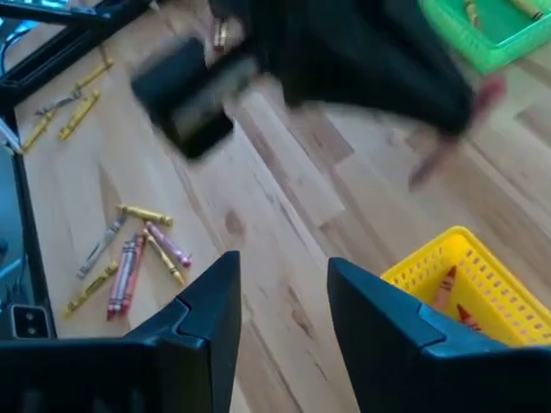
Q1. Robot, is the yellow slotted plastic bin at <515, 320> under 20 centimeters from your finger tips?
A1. nope

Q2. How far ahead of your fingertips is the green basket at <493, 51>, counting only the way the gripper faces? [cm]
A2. 26.4 centimeters

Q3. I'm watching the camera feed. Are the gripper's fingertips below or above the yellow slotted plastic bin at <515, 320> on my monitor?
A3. above

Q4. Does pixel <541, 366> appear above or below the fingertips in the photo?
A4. below

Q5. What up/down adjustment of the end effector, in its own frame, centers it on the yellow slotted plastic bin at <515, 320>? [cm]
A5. down 12.0 centimeters

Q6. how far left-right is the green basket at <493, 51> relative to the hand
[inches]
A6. right 7.8 inches

